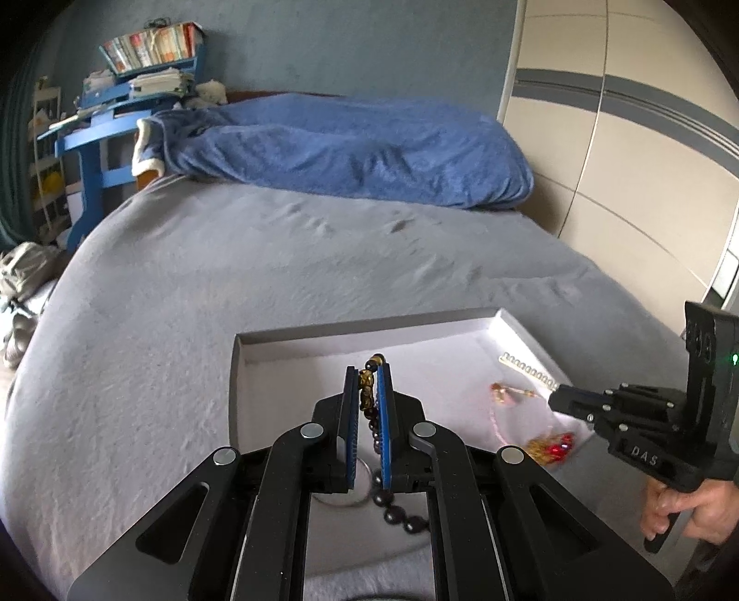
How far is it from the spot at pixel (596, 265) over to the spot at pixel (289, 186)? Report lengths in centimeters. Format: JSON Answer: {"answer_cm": 96.4}
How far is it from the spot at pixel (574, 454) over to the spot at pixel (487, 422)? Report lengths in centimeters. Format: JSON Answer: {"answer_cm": 10.8}
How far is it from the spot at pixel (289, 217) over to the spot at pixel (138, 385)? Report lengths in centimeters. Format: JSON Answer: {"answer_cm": 43.7}
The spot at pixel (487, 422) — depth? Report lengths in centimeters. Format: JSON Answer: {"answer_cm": 22.5}
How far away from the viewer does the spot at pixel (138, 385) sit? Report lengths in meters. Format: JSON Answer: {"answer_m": 0.186}
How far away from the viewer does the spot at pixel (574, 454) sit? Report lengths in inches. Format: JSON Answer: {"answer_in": 7.7}
